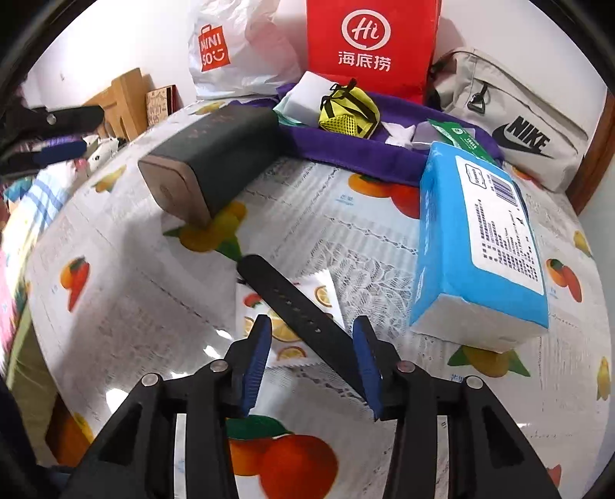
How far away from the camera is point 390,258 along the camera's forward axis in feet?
0.564

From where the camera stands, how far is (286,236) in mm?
181

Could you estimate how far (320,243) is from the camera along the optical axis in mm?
178

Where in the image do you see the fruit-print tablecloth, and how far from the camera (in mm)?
[346,215], 196 mm

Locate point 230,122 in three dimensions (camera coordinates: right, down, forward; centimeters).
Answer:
(-7.4, -12.3, 17.5)

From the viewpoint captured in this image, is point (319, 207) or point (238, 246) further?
point (319, 207)

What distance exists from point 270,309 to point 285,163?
0.164 m

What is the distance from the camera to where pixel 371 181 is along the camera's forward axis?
221 mm

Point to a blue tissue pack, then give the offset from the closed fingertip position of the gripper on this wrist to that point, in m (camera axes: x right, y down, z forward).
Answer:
(481, 238), offset (0.094, -0.049, -0.021)

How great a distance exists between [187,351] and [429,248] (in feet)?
0.544

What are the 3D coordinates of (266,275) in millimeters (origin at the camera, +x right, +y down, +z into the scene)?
(-32, 10, 158)

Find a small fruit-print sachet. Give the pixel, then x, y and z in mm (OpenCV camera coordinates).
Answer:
[284,333], at (-17, 44, 138)

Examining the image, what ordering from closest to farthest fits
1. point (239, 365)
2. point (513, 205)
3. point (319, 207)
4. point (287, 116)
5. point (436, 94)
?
point (239, 365), point (513, 205), point (319, 207), point (287, 116), point (436, 94)

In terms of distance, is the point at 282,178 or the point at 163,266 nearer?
the point at 163,266

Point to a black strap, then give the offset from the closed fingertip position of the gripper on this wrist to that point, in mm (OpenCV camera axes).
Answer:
[292, 299], offset (-14, -12, 19)

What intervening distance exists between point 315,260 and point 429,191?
0.104 meters

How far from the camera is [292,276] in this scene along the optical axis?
0.161m

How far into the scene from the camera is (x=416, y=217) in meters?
0.197

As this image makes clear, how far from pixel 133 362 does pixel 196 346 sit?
5.5 centimetres

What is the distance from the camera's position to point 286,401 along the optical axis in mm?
115

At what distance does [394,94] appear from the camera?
0.325m
